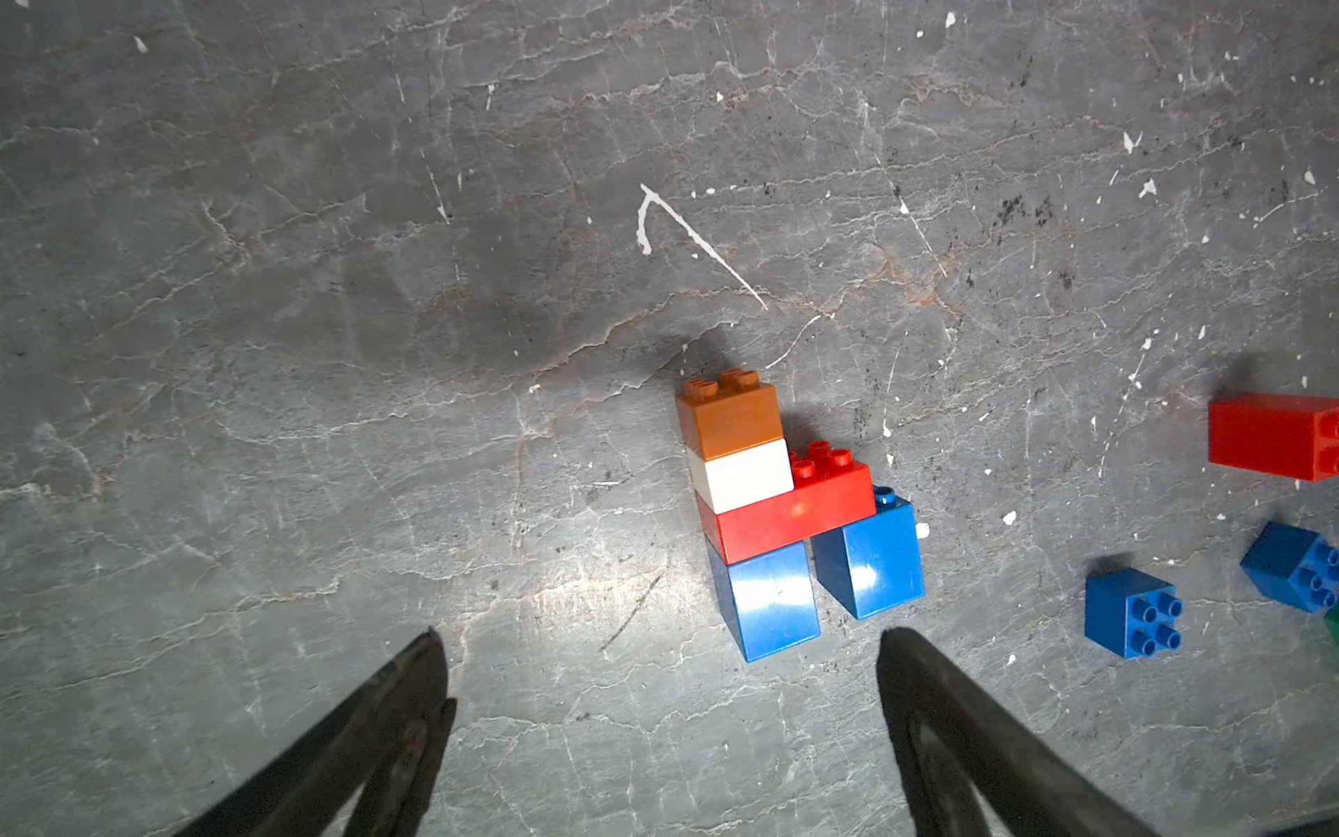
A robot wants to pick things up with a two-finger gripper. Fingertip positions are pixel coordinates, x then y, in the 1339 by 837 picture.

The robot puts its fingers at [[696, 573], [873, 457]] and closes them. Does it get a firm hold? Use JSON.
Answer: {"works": true}

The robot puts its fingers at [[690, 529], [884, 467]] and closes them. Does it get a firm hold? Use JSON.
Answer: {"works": true}

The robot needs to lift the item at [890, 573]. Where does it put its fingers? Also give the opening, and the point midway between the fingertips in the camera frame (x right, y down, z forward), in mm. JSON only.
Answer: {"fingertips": [[682, 518], [878, 455]], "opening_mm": 90, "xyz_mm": [48, 33, 199]}

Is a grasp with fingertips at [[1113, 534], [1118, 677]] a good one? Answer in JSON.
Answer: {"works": true}

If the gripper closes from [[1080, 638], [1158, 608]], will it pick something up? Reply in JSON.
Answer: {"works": true}

